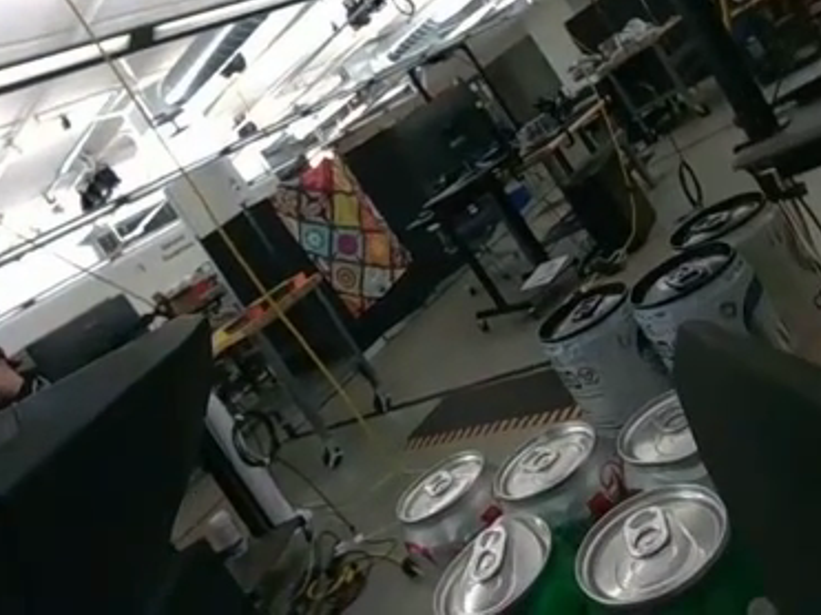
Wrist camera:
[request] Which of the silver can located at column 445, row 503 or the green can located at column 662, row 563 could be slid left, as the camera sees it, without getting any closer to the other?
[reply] the silver can
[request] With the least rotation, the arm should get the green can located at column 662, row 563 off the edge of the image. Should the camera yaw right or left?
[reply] left
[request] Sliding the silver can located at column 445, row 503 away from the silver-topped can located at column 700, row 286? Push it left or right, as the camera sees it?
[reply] left
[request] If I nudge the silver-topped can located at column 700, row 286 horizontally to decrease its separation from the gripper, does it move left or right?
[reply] left
